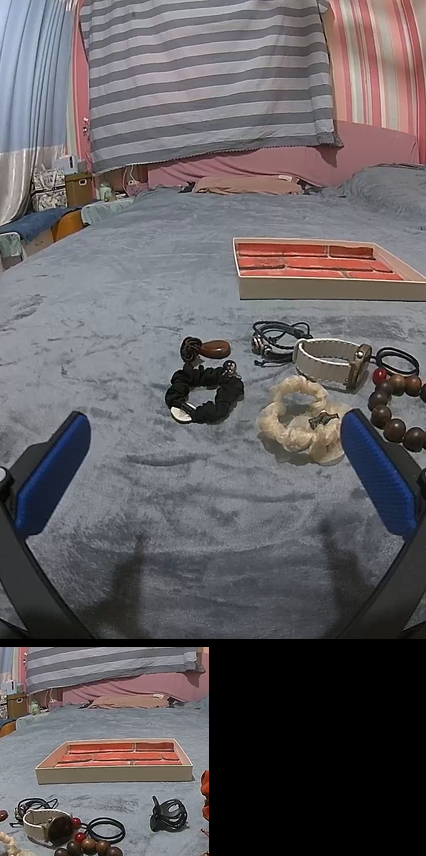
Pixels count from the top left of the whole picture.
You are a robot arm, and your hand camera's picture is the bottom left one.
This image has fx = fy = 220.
* **est. distance the white-strap watch at <47, 826> to the pink headboard at <163, 687>:** 192 cm.
* **depth of the cream tray at <114, 776>:** 44 cm.
* **depth to the white-strap watch at <47, 826>:** 27 cm.
* **distance from pixel <171, 742> to the cream tray at <114, 776>:** 28 cm.
* **farther one between pixel <171, 742> and pixel <90, 663>:** Pixel <90, 663>.
* **greater camera distance (pixel <18, 780>, the pink headboard at <163, 687>):** The pink headboard at <163, 687>.
* **pixel <207, 705> distance to camera:** 158 cm.
